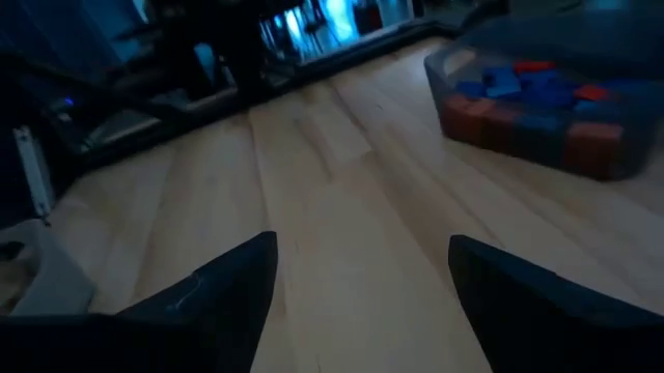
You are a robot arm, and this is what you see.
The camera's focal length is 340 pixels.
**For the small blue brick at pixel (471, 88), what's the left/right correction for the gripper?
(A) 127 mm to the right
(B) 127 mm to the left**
(A)

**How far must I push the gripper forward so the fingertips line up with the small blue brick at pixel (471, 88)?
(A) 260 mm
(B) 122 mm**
(A)

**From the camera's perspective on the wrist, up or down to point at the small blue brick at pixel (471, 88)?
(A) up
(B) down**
(A)

